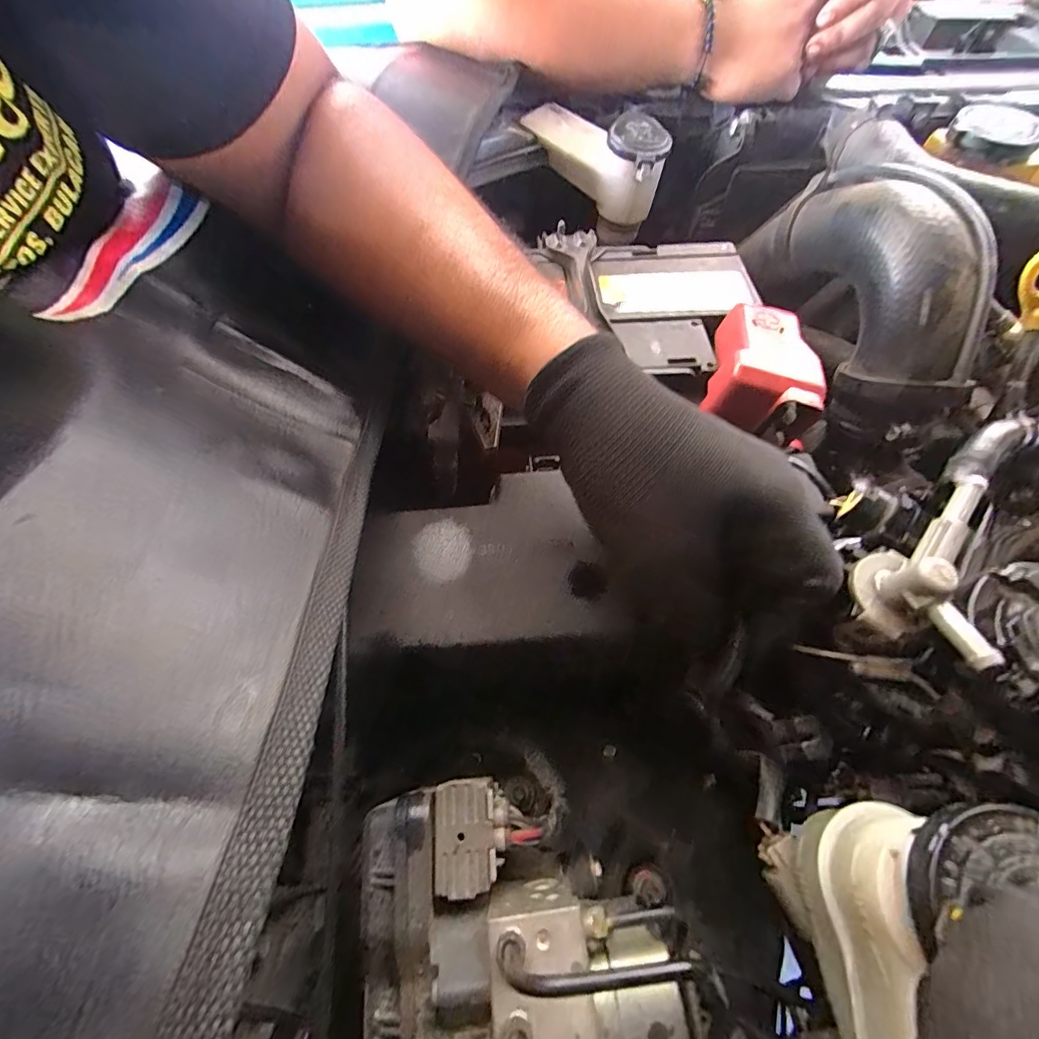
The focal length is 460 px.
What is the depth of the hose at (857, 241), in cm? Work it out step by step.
Endpoints: (738, 253), (997, 253)
Real size: about 19.7 cm
Size in pixels = 997 - 738 = 259 px
Depth = focal length * real size / size in pixels = 460 * 19.7 / 259 = 35.0 cm
